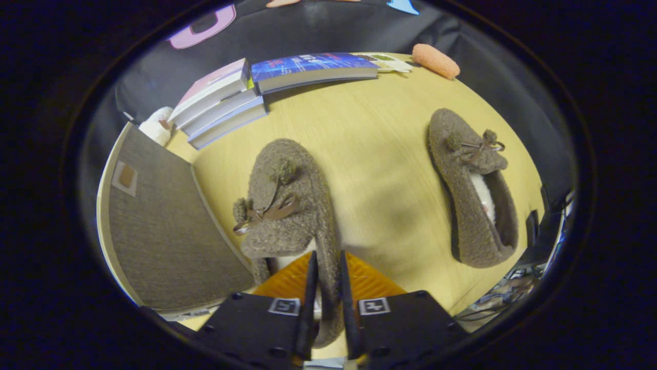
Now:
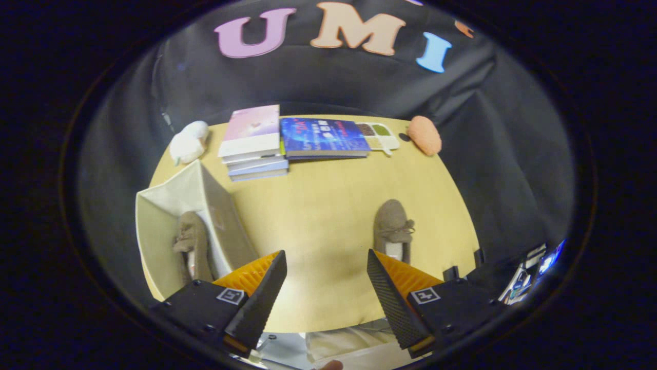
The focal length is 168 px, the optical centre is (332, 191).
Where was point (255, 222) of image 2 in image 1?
[225, 193]
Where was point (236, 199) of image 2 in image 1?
[200, 168]
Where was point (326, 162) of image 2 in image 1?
[321, 89]
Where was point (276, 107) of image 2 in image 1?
[242, 60]
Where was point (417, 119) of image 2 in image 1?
[419, 46]
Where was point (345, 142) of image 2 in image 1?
[340, 62]
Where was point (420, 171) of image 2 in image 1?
[451, 92]
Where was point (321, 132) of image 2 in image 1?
[305, 60]
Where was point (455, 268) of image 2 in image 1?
[534, 213]
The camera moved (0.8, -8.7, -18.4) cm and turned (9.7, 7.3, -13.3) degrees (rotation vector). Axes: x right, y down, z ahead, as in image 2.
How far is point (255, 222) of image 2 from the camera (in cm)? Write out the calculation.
Match in image 1: (225, 193)
Lens distortion: too large to triangulate
Estimated depth: about 36.5 cm
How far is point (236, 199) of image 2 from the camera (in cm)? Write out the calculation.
Match in image 1: (200, 168)
Lens distortion: too large to triangulate
Estimated depth: about 39.0 cm
